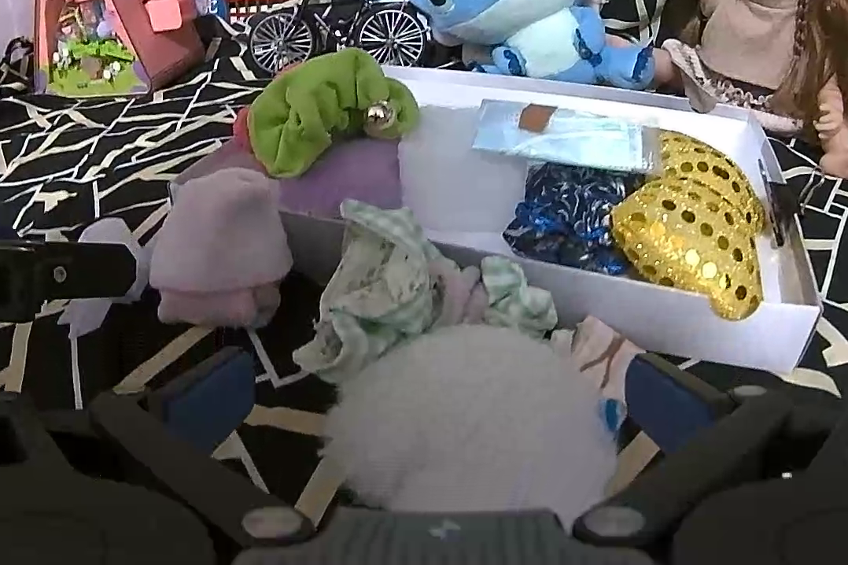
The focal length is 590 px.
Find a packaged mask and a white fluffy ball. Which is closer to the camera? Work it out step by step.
Packaged mask: at (562, 136), depth ≈ 25.3 cm
White fluffy ball: at (475, 419), depth ≈ 14.7 cm
Comparison: 14.7 < 25.3
Answer: white fluffy ball
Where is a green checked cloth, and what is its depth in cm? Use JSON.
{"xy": [405, 293], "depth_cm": 17.8}
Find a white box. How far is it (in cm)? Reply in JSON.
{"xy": [688, 326], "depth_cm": 20.5}
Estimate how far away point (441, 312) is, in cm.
18.2
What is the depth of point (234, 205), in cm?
21.3
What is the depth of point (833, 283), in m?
0.249
